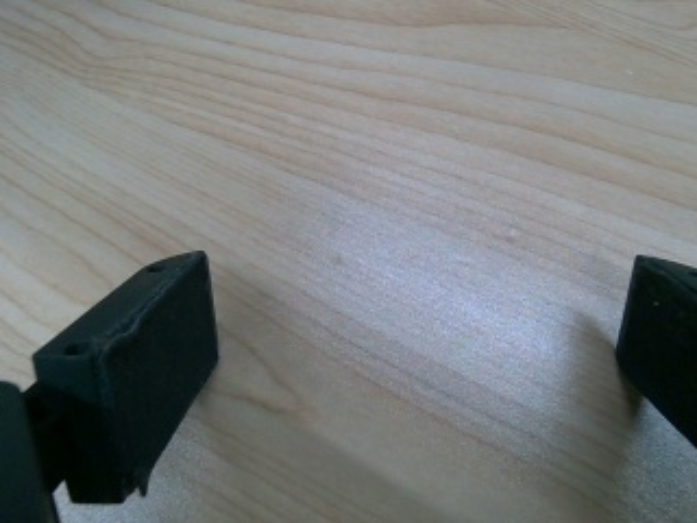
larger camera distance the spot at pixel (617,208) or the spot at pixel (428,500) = spot at pixel (617,208)
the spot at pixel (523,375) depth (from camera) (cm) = 9.7
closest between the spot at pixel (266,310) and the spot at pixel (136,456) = spot at pixel (136,456)
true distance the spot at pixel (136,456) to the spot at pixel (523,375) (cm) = 7.3
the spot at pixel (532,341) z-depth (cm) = 10.0
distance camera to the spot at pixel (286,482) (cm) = 9.1
